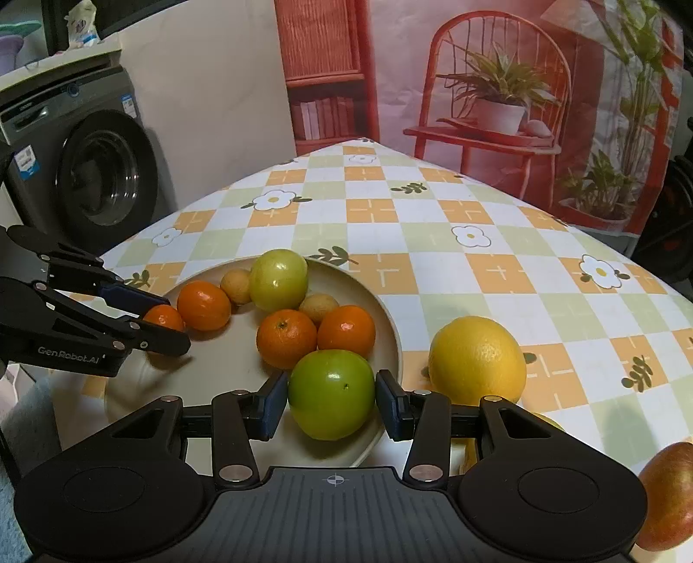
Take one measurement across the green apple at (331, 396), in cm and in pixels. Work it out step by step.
True size ≈ 4.0 cm
Opposite edges: (331, 349), (331, 440)
Size in the image = 440 - 349 = 91 px
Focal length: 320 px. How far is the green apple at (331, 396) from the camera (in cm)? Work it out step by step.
Distance from the camera = focal length · true size / size in the image = 320 · 4.0 / 91 = 14.1 cm
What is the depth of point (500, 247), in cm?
29.2
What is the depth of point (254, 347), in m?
0.224
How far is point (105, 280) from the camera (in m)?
0.191
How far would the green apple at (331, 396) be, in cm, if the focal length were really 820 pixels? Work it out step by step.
Distance from the camera = focal length · true size / size in the image = 820 · 4.0 / 91 = 36.0 cm
